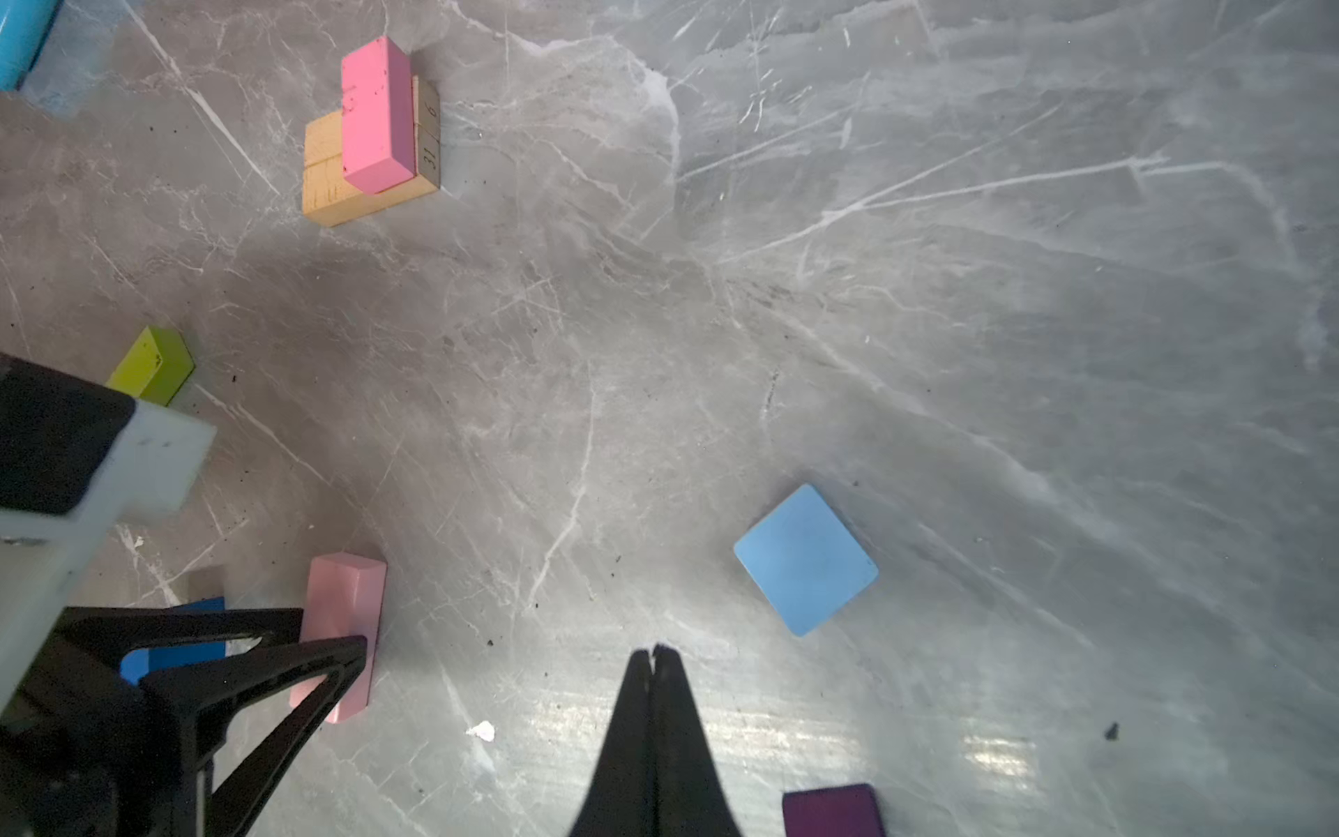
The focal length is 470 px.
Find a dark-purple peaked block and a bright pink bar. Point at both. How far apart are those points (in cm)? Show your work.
Dark-purple peaked block: at (833, 808), depth ≈ 14.7 cm
Bright pink bar: at (377, 116), depth ≈ 21.1 cm
Offset in the image plane ≈ 30.0 cm
Depth offset = 21.1 − 14.7 = 6.4 cm
Straight-line distance = √(offset in the image plane² + depth offset²) = √(30.0² + 6.4²) = 30.7 cm
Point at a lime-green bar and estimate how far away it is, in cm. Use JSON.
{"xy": [152, 363], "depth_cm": 26.5}
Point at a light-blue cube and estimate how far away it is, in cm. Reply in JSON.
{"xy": [805, 559], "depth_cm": 13.3}
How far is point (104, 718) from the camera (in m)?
0.12
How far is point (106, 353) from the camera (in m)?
0.31
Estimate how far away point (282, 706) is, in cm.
22.5
